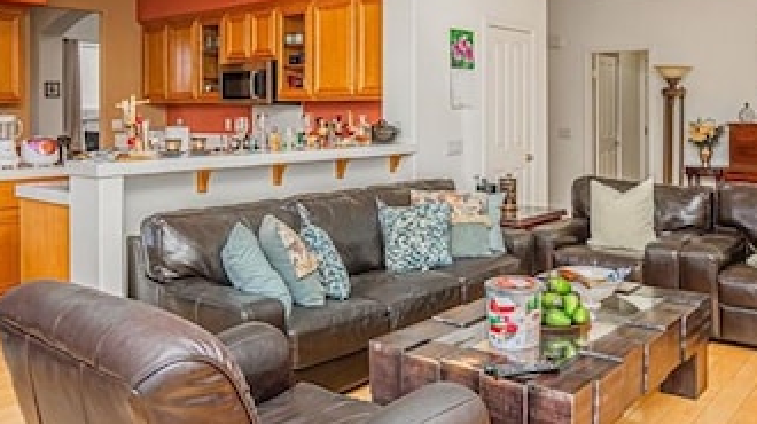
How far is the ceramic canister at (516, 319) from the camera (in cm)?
269.9
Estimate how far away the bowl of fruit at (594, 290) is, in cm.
356.2
